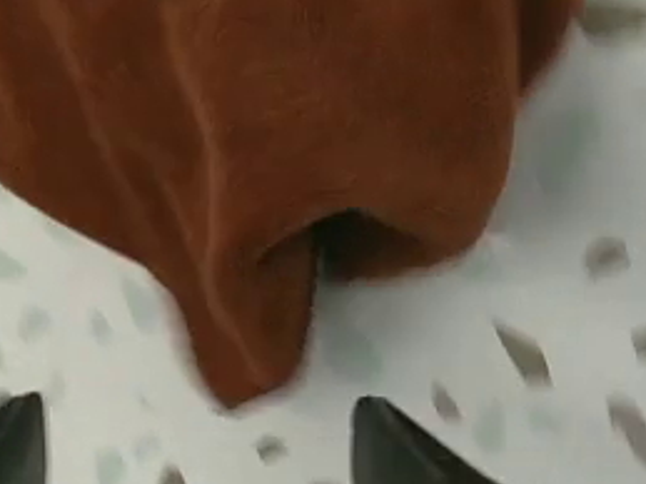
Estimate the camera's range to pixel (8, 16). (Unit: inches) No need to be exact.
Close to 9 inches.
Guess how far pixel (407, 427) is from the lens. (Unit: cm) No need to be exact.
It's 13 centimeters away.
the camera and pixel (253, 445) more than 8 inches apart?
Yep
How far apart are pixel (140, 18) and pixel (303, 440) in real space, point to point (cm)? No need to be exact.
Roughly 12 centimeters in a straight line.
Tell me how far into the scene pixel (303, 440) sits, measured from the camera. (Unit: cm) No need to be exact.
27 centimeters, roughly.
